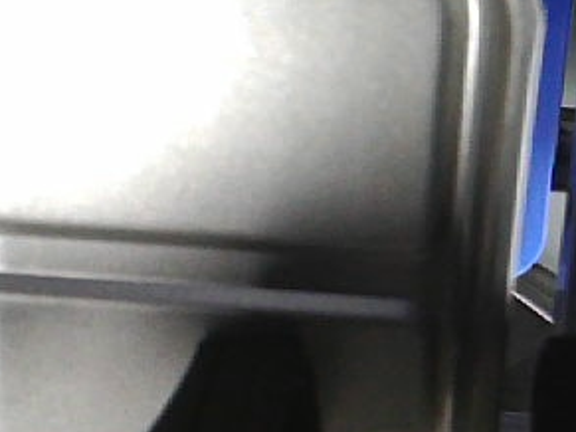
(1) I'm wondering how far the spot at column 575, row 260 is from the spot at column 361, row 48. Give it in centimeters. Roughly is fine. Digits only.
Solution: 5
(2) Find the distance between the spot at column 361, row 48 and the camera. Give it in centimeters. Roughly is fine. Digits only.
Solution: 11
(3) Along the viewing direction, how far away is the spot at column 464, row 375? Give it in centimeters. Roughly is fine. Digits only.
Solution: 12
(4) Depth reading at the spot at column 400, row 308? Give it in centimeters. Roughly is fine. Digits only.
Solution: 12
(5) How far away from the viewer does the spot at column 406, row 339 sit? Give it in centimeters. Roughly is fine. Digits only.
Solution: 12
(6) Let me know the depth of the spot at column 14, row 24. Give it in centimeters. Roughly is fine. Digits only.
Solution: 11
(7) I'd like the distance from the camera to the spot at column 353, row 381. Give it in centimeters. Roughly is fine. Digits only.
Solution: 12
